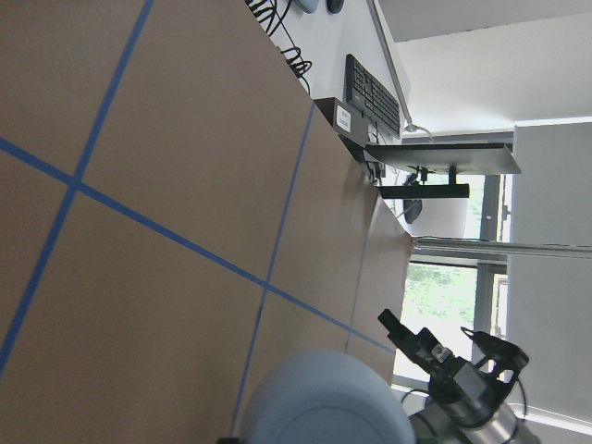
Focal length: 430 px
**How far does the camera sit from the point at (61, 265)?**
44.8 cm

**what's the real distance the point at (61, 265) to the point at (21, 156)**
11.5 cm

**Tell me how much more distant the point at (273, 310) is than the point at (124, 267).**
25.3 cm

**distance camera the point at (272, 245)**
75.7 cm

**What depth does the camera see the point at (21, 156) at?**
41.4 cm

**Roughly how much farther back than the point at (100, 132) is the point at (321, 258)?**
42.3 cm

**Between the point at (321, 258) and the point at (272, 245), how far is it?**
17.9 cm

